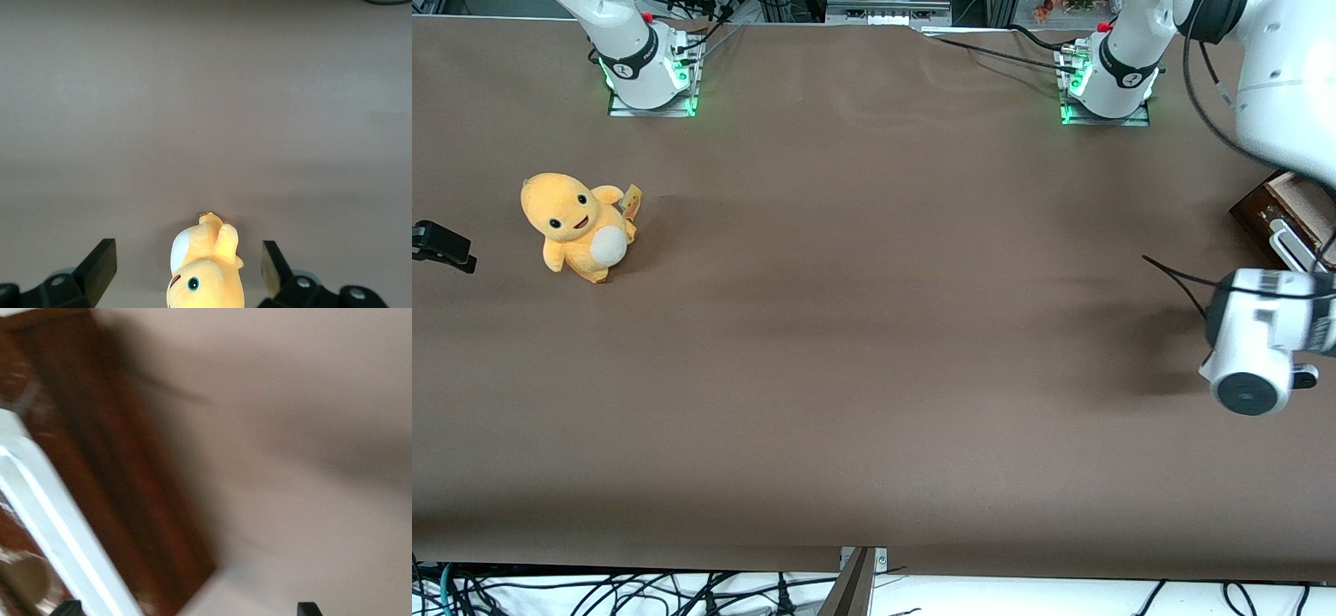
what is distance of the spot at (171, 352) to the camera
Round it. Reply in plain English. Relative to the camera, the spot at (171, 352) sits at a depth of 34 centimetres.
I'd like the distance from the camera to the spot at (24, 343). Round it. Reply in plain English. The camera sees the spot at (24, 343) at a depth of 33 centimetres.
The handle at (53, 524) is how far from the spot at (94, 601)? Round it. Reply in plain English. From the spot at (94, 601) to the handle at (53, 524) it is 8 centimetres.
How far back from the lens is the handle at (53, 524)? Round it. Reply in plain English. The camera is separated from the handle at (53, 524) by 27 centimetres.
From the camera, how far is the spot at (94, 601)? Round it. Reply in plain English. The spot at (94, 601) is at a depth of 29 centimetres.
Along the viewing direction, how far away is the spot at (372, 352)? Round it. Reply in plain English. The distance between the camera and the spot at (372, 352) comes out to 22 centimetres.
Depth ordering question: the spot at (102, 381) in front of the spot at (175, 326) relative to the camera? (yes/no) No
